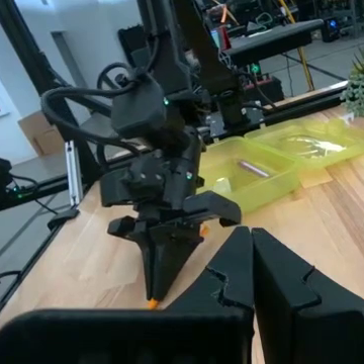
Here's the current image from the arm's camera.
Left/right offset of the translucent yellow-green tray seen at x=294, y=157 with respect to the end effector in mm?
Right 94 mm.
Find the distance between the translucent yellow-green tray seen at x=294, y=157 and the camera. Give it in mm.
Around 471 mm.
